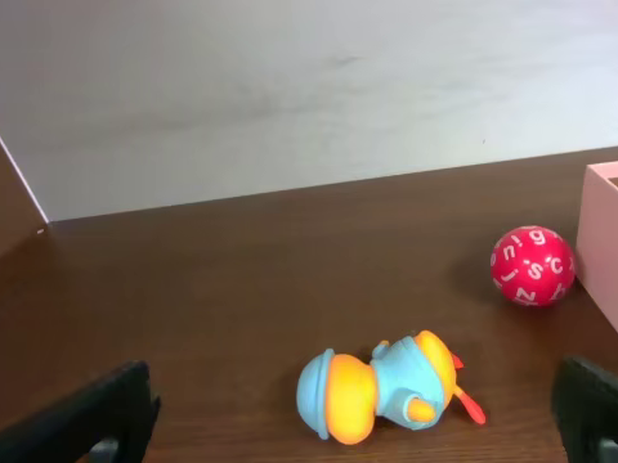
### To crop the red numbered ball out of the photo while keeping the duck toy, which edge should you trim from: bottom or top?
A) top B) bottom
A

### To keep the red numbered ball in view, which half of the photo should you cover, the right or left?
A) right B) left
B

### If you crop this photo from the top edge downward, is the duck toy the last of the two to be cut away, compared with the red numbered ball?
A) no B) yes
B

### To grab the red numbered ball from the side while staying clear of the duck toy, approach from its left or right side, camera's view?
A) right B) left
A

